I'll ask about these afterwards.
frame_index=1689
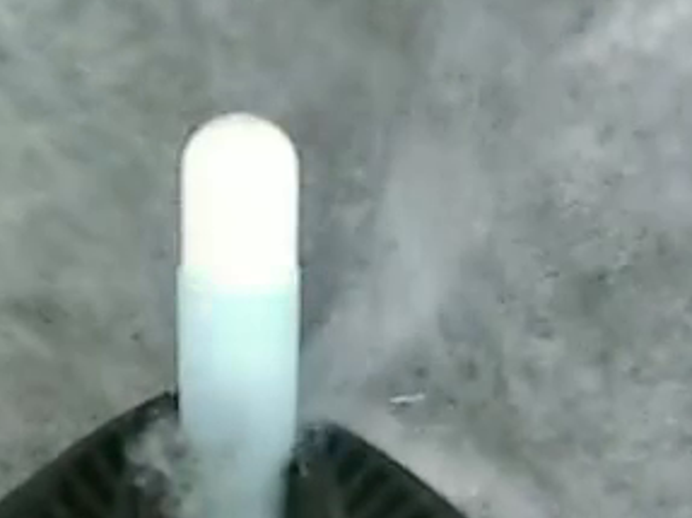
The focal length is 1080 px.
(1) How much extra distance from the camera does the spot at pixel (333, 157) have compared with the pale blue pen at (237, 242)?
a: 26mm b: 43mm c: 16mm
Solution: a
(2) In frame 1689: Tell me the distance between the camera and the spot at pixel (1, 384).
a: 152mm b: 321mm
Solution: a
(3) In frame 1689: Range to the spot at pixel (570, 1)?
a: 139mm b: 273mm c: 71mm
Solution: a
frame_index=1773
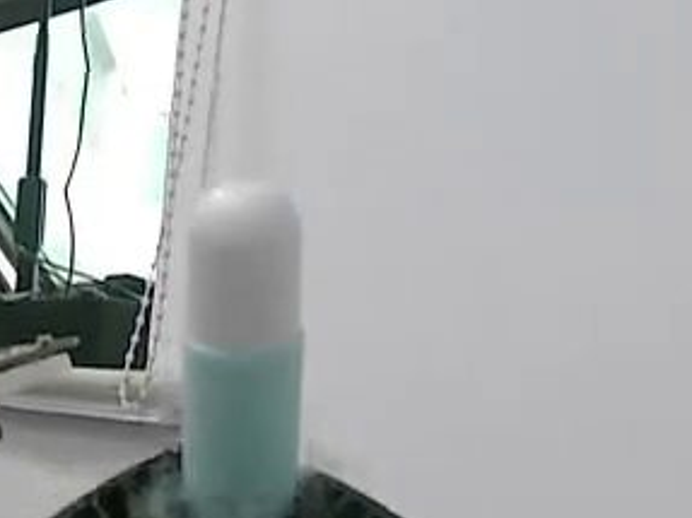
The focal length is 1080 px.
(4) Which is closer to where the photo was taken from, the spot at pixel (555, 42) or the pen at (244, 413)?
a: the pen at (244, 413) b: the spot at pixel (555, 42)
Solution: a
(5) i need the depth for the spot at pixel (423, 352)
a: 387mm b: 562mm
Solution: b
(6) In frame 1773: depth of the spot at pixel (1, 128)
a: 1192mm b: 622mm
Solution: a
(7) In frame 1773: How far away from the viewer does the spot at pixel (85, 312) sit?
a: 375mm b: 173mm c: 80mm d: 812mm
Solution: d
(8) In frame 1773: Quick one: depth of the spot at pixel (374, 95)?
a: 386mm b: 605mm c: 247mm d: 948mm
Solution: b
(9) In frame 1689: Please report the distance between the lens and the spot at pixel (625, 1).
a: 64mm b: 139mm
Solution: b
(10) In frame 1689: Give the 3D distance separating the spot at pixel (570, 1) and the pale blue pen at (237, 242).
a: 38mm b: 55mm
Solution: b
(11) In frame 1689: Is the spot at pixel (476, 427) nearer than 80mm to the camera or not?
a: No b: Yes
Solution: a
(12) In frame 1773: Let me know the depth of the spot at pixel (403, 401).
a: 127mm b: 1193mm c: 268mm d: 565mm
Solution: d
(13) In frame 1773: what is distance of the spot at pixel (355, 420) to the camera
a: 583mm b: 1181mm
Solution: a
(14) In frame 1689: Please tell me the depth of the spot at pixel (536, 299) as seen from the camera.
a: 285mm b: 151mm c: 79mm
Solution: b
